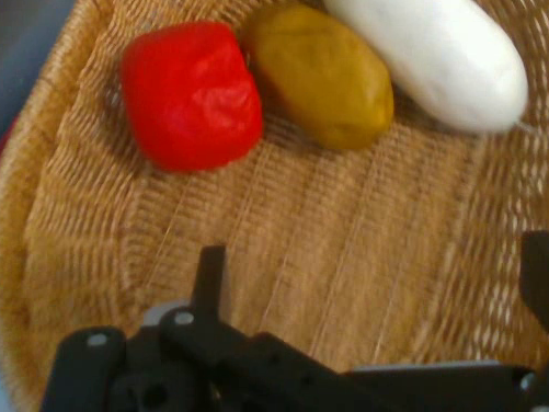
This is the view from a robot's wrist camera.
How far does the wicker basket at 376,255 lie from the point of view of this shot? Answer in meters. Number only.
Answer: 0.350
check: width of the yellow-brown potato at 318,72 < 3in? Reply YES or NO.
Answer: YES
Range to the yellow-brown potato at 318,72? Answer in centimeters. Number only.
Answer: 32.9
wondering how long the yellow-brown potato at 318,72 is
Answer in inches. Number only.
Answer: 3.8
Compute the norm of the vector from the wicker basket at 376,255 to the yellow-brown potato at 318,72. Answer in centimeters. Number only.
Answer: 10.2
